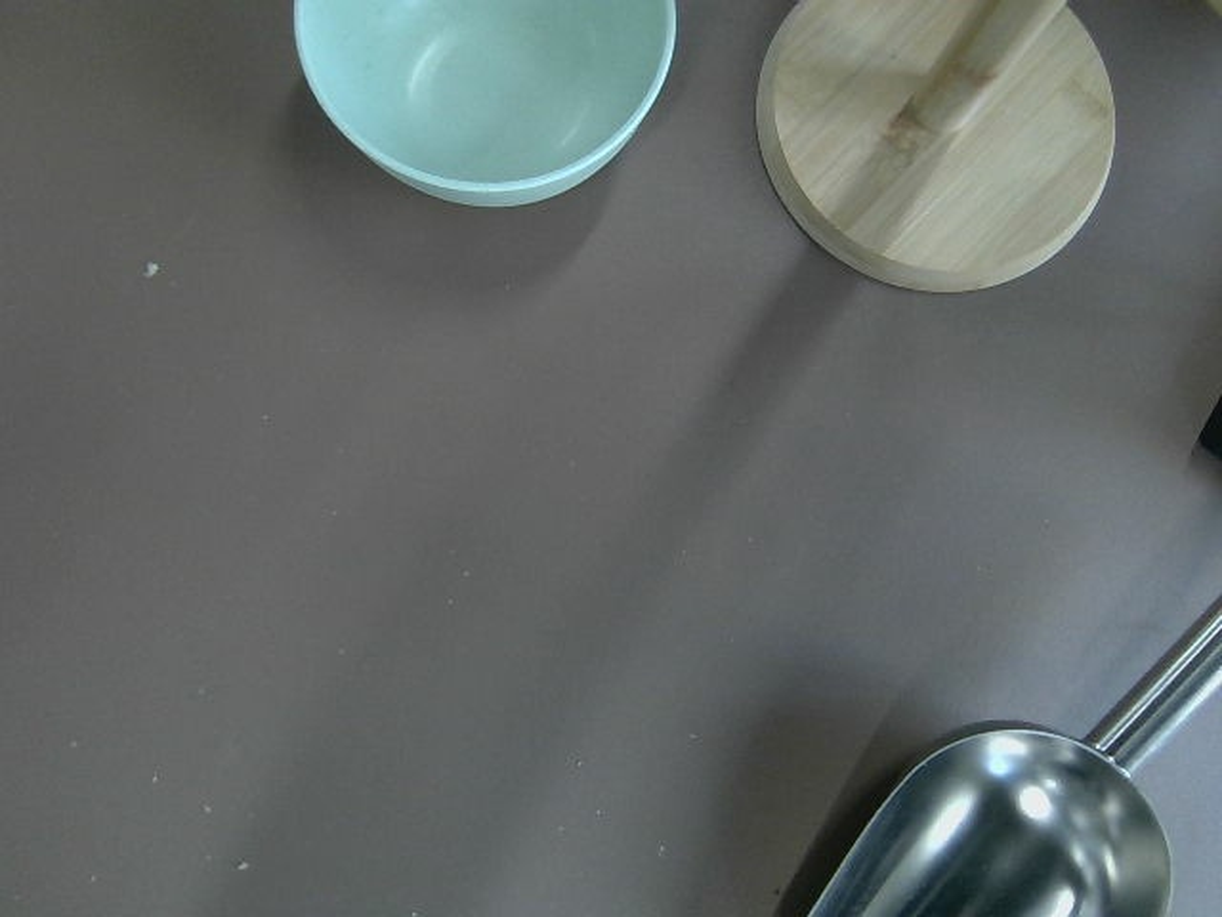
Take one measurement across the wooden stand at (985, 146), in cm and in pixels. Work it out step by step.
True size ≈ 14.5 cm
Edges: (760, 146), (1112, 146)
Size in the image = 1112 − 760 = 352 px
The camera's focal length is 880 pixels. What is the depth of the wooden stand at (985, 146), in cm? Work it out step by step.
Distance from the camera = focal length × true size ÷ size in the image = 880 × 14.5 ÷ 352 = 36.2 cm
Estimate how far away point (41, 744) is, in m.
0.32
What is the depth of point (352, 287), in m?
0.35
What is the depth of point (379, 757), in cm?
32.7
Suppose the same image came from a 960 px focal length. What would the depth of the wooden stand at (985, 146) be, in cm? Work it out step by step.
Distance from the camera = focal length × true size ÷ size in the image = 960 × 14.5 ÷ 352 = 39.5 cm
